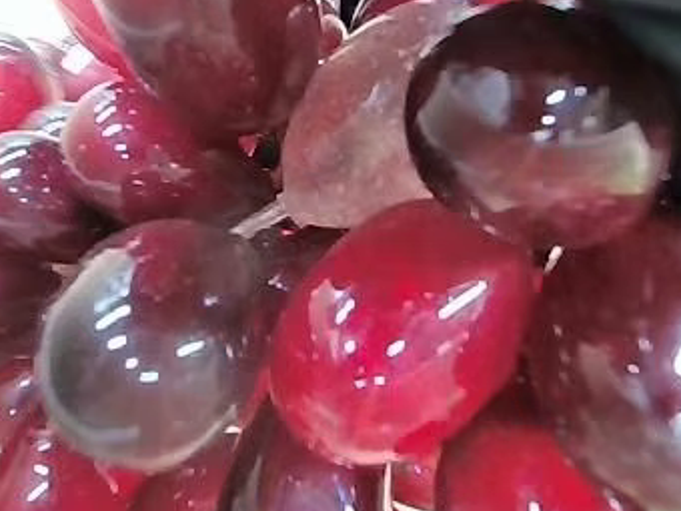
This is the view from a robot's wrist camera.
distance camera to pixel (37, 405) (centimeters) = 8.6
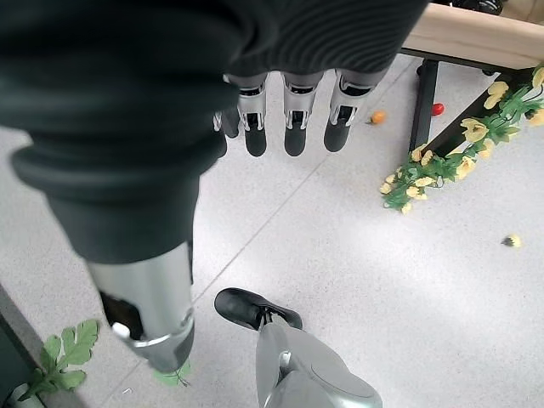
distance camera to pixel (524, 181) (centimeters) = 60.8
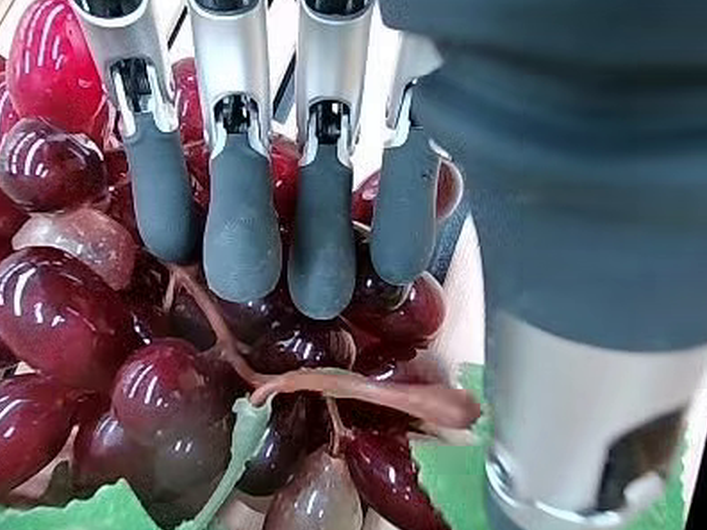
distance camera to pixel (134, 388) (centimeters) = 10.1
